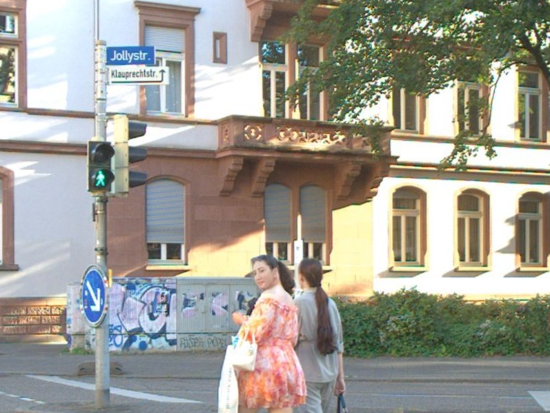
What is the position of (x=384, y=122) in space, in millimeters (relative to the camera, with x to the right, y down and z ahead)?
(3228, -2362, 33468)

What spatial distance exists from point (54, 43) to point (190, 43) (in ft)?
12.5

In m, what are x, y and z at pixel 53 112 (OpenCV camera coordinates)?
(-5.68, -2.30, 28.51)

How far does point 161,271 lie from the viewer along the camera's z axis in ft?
97.1

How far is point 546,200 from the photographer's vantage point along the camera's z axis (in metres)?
36.4

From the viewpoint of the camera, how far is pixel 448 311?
28.5 meters

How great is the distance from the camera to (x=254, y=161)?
30.8m

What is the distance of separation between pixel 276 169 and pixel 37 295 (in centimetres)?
761

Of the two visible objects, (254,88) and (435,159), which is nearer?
(254,88)

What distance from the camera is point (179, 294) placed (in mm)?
25099

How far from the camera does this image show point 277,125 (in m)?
30.4

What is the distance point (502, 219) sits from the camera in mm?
35465

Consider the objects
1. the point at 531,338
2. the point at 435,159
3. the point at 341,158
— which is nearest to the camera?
the point at 531,338

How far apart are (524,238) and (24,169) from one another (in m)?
16.8

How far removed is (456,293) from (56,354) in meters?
11.1

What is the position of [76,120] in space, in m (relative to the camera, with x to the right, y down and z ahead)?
(-5.15, -2.12, 28.86)

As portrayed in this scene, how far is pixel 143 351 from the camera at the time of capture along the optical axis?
2464 cm

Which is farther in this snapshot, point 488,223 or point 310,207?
point 488,223

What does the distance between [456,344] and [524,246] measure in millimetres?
13687

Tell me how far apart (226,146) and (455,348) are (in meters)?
9.43

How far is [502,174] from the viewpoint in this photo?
116 feet

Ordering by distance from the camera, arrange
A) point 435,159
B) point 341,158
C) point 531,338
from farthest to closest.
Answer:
point 435,159
point 341,158
point 531,338
